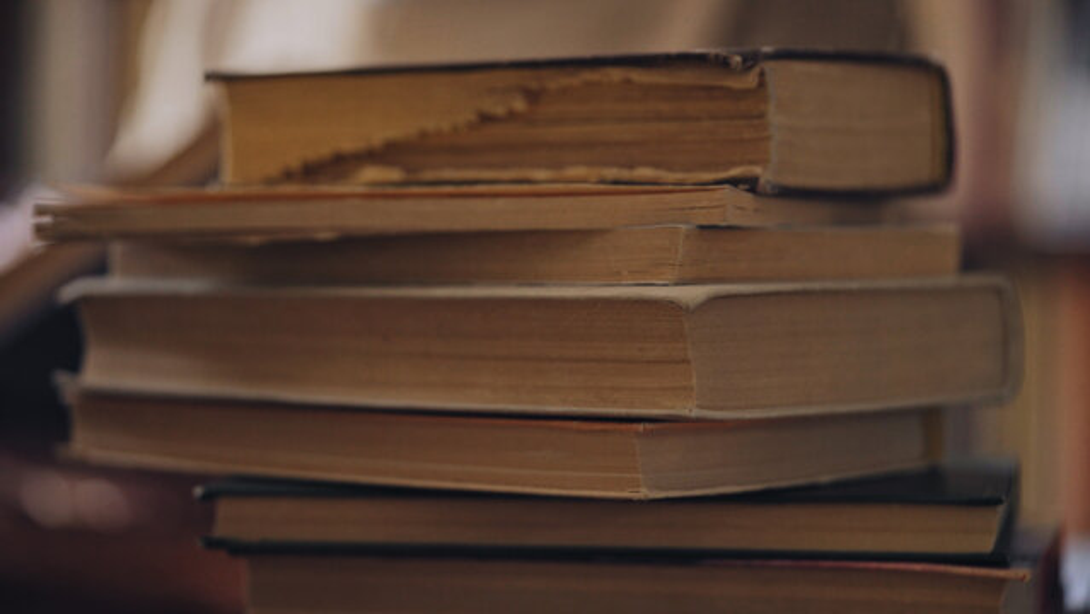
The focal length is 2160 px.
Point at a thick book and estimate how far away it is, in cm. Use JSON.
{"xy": [562, 343], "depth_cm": 52.1}
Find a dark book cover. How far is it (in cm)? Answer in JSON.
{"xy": [831, 493], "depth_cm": 53.6}
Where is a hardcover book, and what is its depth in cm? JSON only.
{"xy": [601, 123], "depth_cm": 54.9}
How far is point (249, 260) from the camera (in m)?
0.58
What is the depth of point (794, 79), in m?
0.54
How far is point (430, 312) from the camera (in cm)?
53.7
